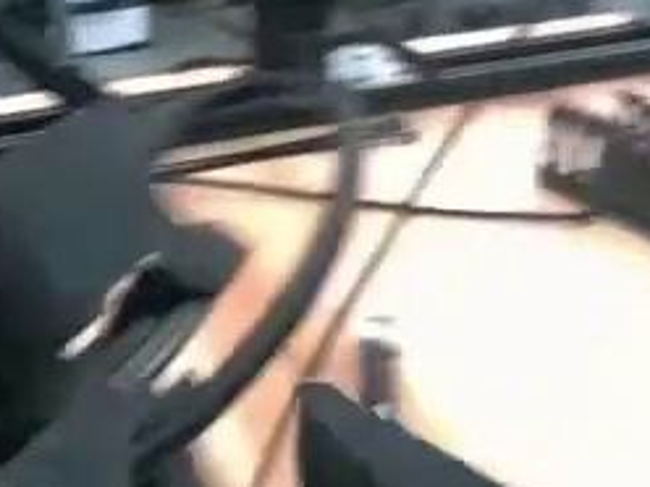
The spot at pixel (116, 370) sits 17.8 centimeters from the camera.
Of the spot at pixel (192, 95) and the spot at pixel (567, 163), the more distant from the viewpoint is the spot at pixel (192, 95).
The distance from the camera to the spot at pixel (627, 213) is 45.6 centimeters.
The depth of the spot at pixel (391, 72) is 62.3 centimeters.
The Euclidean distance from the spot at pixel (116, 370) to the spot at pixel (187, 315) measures 3.3 centimeters.
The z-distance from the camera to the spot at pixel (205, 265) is 23.1 centimeters.
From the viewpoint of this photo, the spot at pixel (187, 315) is 20.7 centimeters away.
